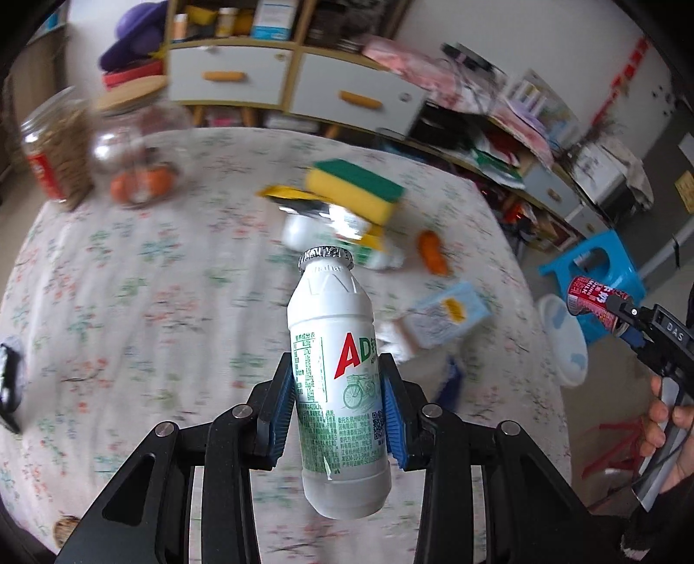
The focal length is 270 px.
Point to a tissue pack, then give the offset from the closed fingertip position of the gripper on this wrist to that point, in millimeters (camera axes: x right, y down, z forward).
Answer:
[447,317], offset (102, -11, 105)

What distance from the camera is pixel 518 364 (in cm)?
28.1

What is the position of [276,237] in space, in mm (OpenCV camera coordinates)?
(-64, -56, 261)

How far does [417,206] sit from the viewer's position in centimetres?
36.3

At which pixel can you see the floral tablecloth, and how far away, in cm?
(143, 282), 19.5 cm

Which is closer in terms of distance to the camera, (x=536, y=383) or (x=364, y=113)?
(x=536, y=383)

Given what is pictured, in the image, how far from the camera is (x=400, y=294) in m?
0.276

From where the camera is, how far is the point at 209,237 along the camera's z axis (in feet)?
0.778

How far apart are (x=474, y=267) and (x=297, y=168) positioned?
27.9cm

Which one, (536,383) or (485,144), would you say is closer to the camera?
(536,383)

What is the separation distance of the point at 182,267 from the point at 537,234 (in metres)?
1.409

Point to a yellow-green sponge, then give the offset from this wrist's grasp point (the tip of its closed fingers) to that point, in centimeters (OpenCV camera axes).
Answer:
(356, 187), offset (1.6, -13.1, 9.9)

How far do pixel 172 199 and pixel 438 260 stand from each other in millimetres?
319

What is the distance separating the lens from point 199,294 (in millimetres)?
208

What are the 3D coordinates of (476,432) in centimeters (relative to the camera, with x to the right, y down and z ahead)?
(4.3, 4.4, 6.8)

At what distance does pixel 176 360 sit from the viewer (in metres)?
0.177

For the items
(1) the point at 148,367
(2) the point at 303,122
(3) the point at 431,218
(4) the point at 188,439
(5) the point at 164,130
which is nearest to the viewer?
(4) the point at 188,439

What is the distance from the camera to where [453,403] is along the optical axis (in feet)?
0.619

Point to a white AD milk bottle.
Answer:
[334,330]

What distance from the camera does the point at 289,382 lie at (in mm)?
96

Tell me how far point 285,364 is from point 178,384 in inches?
4.94

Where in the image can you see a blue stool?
(603, 269)
